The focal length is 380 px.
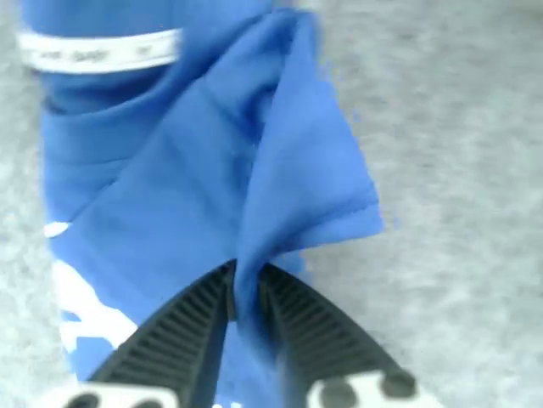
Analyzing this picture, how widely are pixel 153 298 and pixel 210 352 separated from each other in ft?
0.229

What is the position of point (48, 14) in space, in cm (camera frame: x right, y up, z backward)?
(-7.9, 6.8, -13.7)

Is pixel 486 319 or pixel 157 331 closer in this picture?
pixel 157 331

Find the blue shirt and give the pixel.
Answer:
(212, 171)

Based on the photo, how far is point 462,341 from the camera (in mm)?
173

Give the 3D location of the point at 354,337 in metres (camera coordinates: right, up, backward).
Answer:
(0.020, -0.032, -0.093)

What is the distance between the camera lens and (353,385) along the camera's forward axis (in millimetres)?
75

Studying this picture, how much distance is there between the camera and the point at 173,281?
6.14 inches

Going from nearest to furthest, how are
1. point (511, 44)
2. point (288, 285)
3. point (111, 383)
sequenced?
point (111, 383)
point (288, 285)
point (511, 44)

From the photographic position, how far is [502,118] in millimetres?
147

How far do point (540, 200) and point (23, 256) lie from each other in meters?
0.229

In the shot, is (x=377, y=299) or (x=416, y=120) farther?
(x=377, y=299)

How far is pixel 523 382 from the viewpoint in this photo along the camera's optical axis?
0.176m

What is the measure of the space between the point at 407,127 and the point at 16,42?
0.531 feet

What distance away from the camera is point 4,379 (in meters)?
0.205

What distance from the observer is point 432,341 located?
6.87 inches

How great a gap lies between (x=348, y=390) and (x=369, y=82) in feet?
0.371

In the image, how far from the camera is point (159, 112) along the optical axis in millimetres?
140
